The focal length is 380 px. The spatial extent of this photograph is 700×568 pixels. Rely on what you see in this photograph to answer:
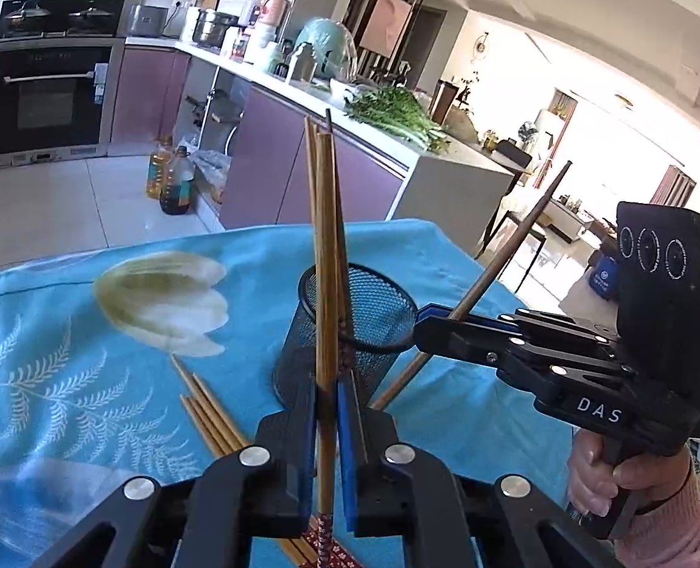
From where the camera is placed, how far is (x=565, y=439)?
352 mm

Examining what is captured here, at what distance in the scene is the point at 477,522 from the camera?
6.6cm

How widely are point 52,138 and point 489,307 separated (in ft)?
7.886

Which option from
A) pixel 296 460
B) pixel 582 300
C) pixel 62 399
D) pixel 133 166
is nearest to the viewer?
pixel 296 460

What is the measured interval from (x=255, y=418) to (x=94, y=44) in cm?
227.6

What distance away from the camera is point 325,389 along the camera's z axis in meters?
0.116

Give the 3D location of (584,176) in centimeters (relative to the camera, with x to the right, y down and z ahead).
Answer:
(362.0, -164.5, 477.4)

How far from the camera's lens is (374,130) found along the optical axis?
0.878 meters

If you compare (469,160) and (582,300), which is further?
(582,300)

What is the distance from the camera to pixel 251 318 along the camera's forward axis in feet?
1.089

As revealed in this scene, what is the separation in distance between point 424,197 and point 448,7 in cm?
412.3

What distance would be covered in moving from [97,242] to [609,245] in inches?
174.56

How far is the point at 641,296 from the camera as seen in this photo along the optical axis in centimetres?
15.6

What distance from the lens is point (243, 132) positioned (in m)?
1.360

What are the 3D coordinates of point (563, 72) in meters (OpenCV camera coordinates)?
(3.369, -3.258, 4.427)

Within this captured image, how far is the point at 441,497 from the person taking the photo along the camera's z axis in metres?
0.065

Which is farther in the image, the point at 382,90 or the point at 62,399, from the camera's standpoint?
the point at 382,90

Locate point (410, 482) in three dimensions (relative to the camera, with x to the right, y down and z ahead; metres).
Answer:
(0.014, 0.042, 0.071)

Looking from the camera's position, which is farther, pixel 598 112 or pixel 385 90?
pixel 598 112

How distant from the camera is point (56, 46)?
48.99 inches

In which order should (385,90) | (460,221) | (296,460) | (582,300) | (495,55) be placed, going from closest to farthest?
1. (296,460)
2. (385,90)
3. (460,221)
4. (582,300)
5. (495,55)

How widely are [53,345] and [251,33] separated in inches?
73.88

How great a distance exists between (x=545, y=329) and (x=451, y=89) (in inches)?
48.07
